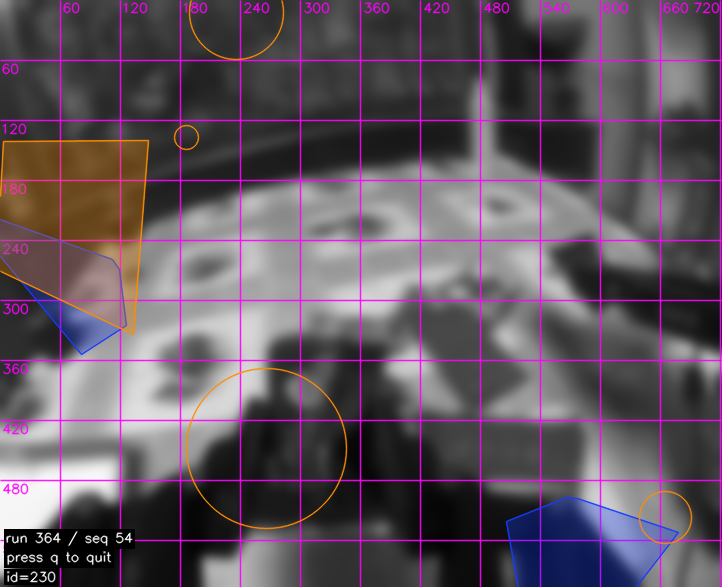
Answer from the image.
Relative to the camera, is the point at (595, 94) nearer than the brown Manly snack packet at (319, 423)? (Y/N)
N.
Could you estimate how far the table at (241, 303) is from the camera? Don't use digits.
Three hundred sixty-four millimetres.
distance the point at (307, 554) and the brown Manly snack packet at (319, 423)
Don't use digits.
One hundred seventeen millimetres.
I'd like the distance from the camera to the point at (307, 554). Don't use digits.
One hundred sixty-three millimetres.
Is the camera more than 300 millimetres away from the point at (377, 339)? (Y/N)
N.
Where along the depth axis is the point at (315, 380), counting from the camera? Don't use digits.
One hundred fifteen millimetres.
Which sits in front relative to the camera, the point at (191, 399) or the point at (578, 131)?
The point at (191, 399).
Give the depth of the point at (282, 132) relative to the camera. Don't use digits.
One thousand two hundred thirty-five millimetres.
